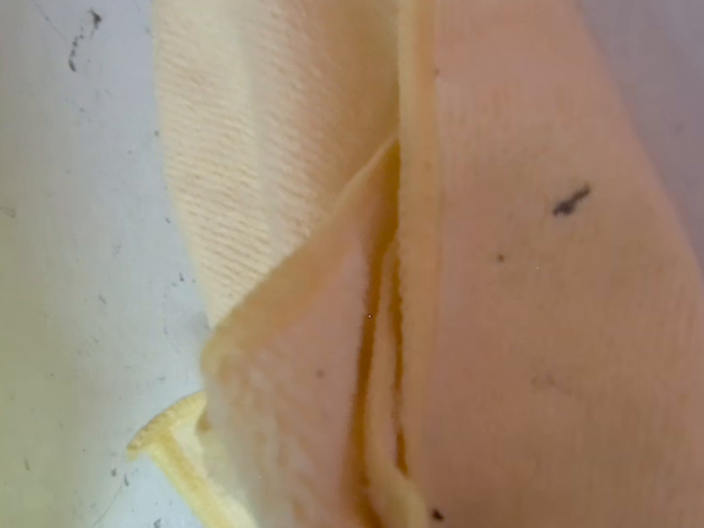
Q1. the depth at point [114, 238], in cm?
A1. 17.0 cm

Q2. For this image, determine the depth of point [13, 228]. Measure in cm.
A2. 18.7 cm

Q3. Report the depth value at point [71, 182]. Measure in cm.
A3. 17.3 cm

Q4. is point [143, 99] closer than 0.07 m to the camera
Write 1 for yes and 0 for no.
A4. 0

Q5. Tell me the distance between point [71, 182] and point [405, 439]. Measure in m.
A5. 0.127 m

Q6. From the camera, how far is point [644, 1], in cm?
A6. 10.5 cm

